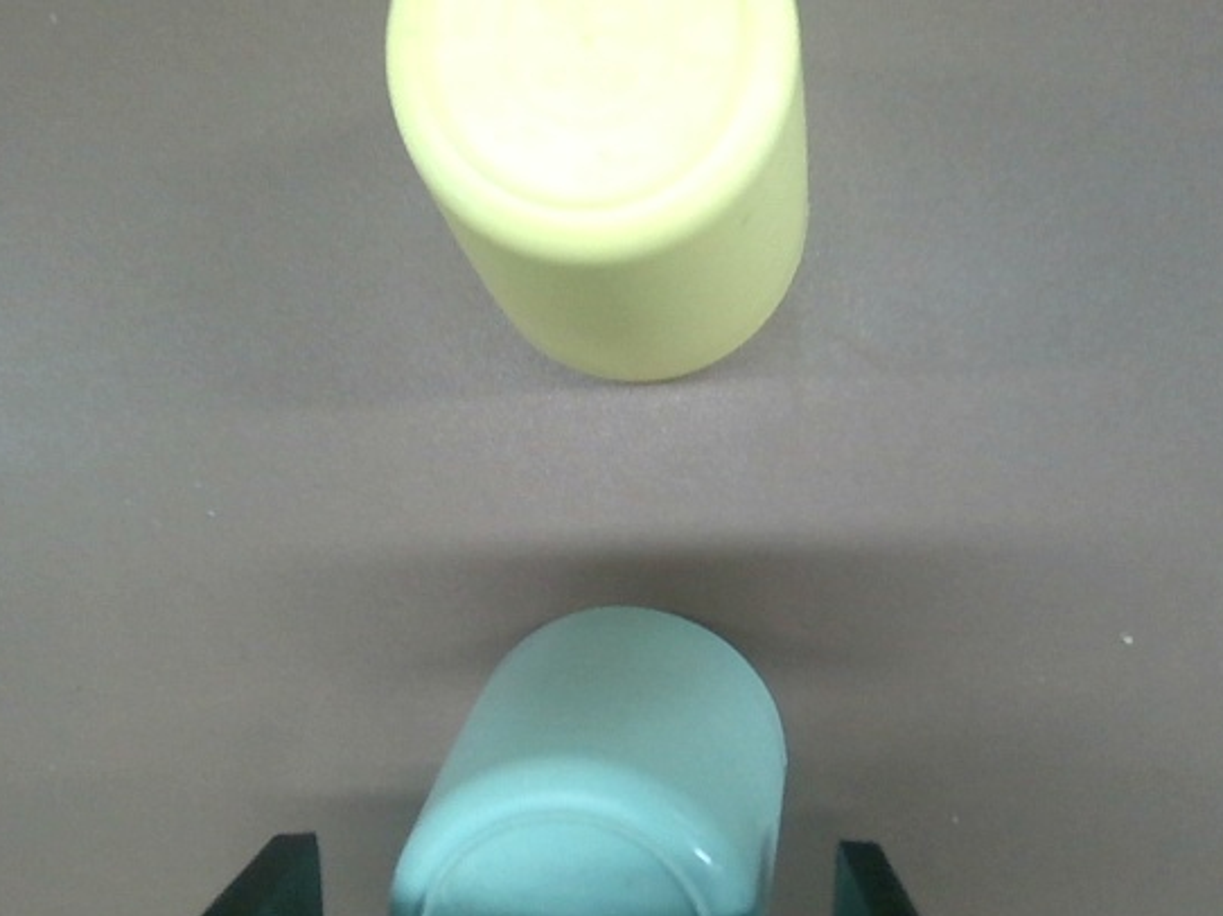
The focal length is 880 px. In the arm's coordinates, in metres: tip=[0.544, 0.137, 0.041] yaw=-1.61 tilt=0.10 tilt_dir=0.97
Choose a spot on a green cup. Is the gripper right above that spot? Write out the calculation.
Green cup: pixel (594, 860)
Going straight down, the gripper lands at: (586, 862)
Offset right in the image ≈ 0.007 m
Offset up in the image ≈ 0.018 m
Image right, in the arm's axes = (cos(yaw), sin(yaw)) = (cos(-1.61), sin(-1.61)) = (-0.039, -0.999)
Image up, in the arm's axes = (-sin(yaw), cos(yaw)) = (0.999, -0.039)
Move = offset right × image right + offset up × image up = 0.007 × (-0.039, -0.999) + 0.018 × (0.999, -0.039) = (0.018, -0.008) m
Target = tip + move = (0.544, 0.137) + (0.018, -0.008) = (0.562, 0.129) m
Distance to move = √(0.018² + (-0.008)²) = 0.01970 m
Lined up (within 0.02 m)? 0.01970 < 0.02, so yes
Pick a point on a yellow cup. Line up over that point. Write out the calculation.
Yellow cup: pixel (608, 181)
Going straight down, the gripper lands at: (586, 862)
Offset right in the image ≈ 0.010 m
Offset up in the image ≈ 0.111 m
Image right, in the arm's axes = (cos(yaw), sin(yaw)) = (cos(-1.61), sin(-1.61)) = (-0.039, -0.999)
Image up, in the arm's axes = (-sin(yaw), cos(yaw)) = (0.999, -0.039)
Move = offset right × image right + offset up × image up = 0.010 × (-0.039, -0.999) + 0.111 × (0.999, -0.039) = (0.110, -0.014) m
Target = tip + move = (0.544, 0.137) + (0.110, -0.014) = (0.654, 0.123) m
Distance to move = √(0.110² + (-0.014)²) = 0.111 m
Already lined up (within 0.02 m)? 0.111 ≥ 0.02, so no
